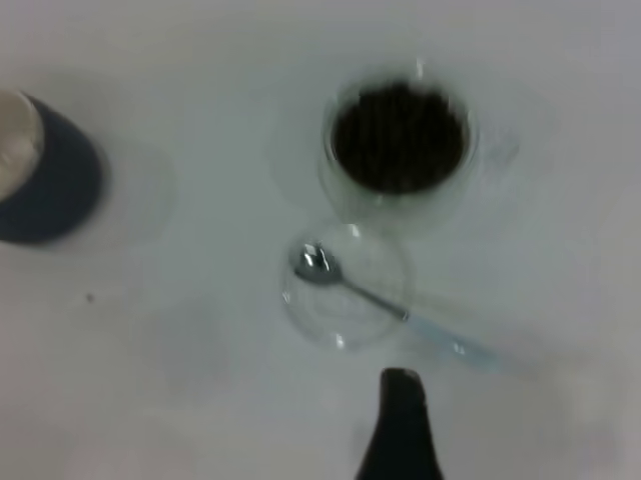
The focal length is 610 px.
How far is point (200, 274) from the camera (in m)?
0.42
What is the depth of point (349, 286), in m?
0.41
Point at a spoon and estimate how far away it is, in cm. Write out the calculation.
Location: (314, 265)
Endpoints: (293, 250), (475, 365)
Size in pixels = √((475 - 293)² + (365 - 250)²) = 215 px
True size ≈ 14.2 cm
Distance = focal length × true size / size in pixels = 610 × 14.2 / 215 = 40.3 cm
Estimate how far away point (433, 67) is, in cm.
44.7
